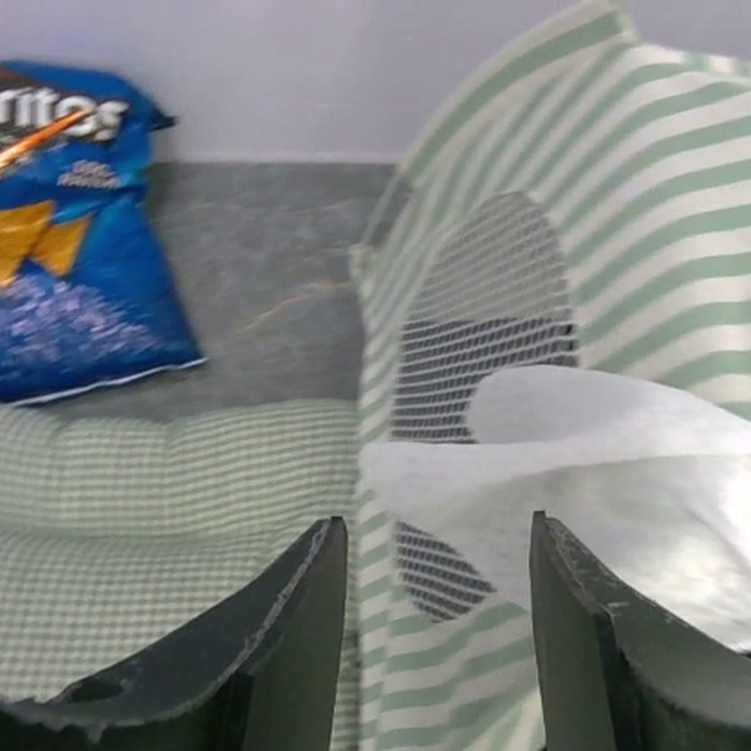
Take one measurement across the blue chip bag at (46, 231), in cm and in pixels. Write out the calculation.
Physical size ~ 22.2 cm
Edge pixels: (25, 61), (66, 393)
Size in pixels = sqrt((66 - 25)**2 + (393 - 61)**2) = 335 px
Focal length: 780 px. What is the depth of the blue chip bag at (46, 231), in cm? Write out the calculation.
Depth = focal length * physical size / size in pixels = 780 * 22.2 / 335 = 51.7 cm
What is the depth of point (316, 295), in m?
0.582
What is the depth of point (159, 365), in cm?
53.9
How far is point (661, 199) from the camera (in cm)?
26.1
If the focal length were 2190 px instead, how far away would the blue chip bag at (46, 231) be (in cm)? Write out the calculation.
Depth = focal length * physical size / size in pixels = 2190 * 22.2 / 335 = 145.1 cm
